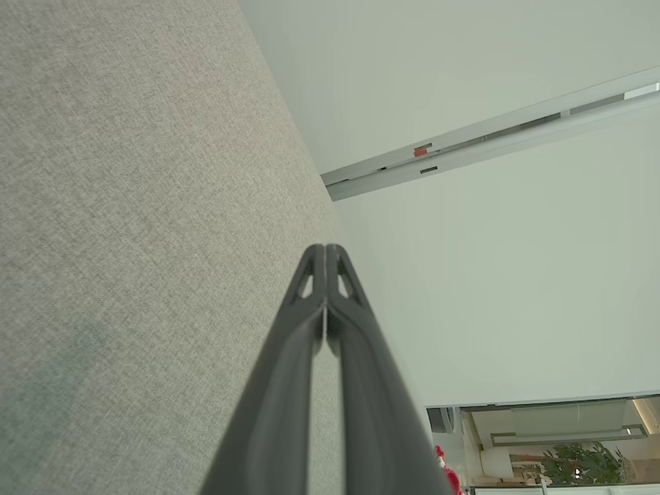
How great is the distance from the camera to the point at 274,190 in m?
0.29

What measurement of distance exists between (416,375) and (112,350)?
1.11 m

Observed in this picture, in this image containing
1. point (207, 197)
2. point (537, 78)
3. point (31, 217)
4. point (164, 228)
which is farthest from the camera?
point (537, 78)

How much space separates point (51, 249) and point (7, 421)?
0.06 m

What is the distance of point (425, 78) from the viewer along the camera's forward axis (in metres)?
0.60

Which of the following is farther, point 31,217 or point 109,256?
point 109,256

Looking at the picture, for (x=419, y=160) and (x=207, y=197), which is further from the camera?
(x=419, y=160)

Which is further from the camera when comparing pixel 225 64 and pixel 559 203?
pixel 559 203

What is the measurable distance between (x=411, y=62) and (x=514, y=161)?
0.29 m

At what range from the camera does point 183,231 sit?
0.606ft

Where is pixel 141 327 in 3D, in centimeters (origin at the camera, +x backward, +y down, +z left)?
(-15.1, 3.7, 8.7)

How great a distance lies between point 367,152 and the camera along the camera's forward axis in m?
0.69

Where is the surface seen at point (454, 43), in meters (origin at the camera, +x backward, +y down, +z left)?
(-0.562, -0.351, -0.215)

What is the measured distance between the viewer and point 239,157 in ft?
0.82

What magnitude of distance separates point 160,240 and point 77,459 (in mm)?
98

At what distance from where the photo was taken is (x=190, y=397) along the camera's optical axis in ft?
0.55

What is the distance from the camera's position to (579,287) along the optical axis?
81.9 cm

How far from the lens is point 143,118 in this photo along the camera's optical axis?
175 millimetres

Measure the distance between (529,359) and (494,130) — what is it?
724 millimetres

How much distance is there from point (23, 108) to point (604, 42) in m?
0.77

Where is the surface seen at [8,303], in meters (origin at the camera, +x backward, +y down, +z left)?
(-0.108, 0.020, 0.113)

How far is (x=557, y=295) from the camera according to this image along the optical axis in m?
0.86

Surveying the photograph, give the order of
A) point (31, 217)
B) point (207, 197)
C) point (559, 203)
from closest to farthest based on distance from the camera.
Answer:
point (31, 217), point (207, 197), point (559, 203)
